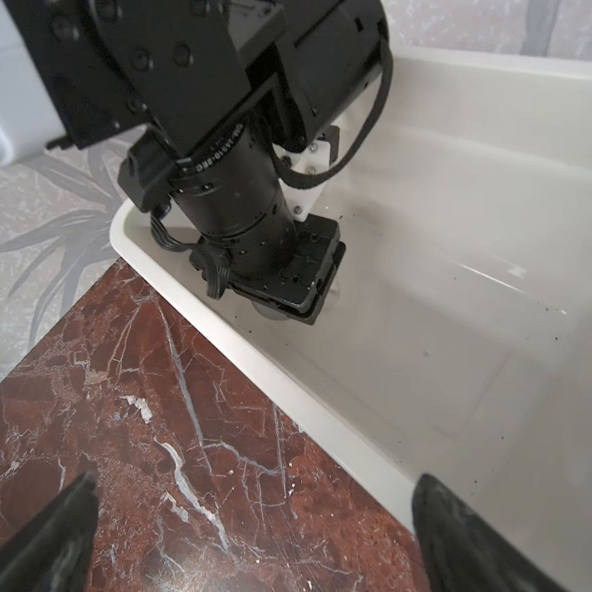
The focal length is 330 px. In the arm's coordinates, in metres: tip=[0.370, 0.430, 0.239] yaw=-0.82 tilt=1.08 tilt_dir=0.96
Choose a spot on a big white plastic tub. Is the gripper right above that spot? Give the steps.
Big white plastic tub: at (514, 356)
Where the gripper would land: (345, 512)
Error right in the image ≈ 0.155 m
Error up in the image ≈ 0.102 m
Image right, in the arm's axes = (cos(yaw), sin(yaw)) = (cos(-0.82), sin(-0.82)) = (0.682, -0.731)
Image up, in the arm's axes = (-sin(yaw), cos(yaw)) = (0.731, 0.682)
Move = error right × image right + error up × image up = 0.155 × (0.682, -0.731) + 0.102 × (0.731, 0.682) = (0.180, -0.044) m
Goal = tip + move = (0.370, 0.430) + (0.180, -0.044) = (0.550, 0.386) m
Distance to move = √(0.180² + (-0.044)²) = 0.185 m
Lined up (within 0.02 m)? 0.185 ≥ 0.02, so no
